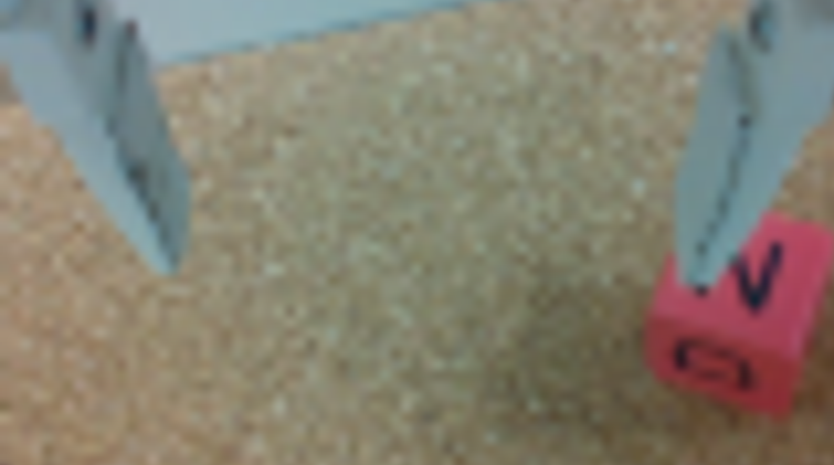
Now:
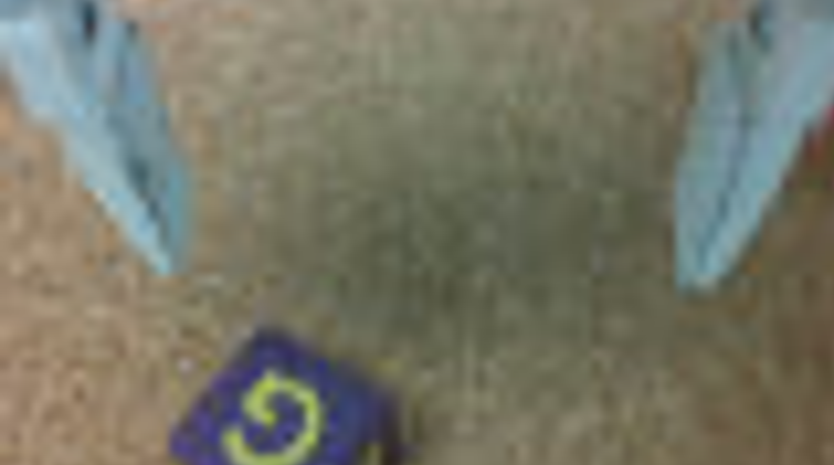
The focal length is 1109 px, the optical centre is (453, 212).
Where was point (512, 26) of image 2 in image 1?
[402, 212]
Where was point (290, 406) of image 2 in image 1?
out of view
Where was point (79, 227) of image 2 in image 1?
out of view
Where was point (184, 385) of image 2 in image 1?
out of view
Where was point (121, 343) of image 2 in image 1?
out of view
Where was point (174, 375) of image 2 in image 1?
out of view
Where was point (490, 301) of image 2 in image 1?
out of view
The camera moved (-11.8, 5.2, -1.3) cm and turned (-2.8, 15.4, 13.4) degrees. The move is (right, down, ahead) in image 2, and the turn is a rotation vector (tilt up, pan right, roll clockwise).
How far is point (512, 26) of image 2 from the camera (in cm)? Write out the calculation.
Match in image 1: (402, 212)
Lens distortion: small
Without the rotation = (402, 212) rotated by (2.8, -15.4, -13.4) degrees = (90, 205)
Shift in x = 90 - 512 = -422 px
Pixels from centre = 90 - 453 = -363 px
Depth = (focal length × move right - pixels from centre × move ahead) / shift = (1109 × (-11.8) - (-363) × (-1.3)) / (-422) = (-13086.2 - 471.9) / (-422) = -13558.1 / (-422) = 32.1 cm
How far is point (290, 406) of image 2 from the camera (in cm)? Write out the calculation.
Match in image 1: out of view, so can't triangulate
Depth by eye ≈ 22.9 cm
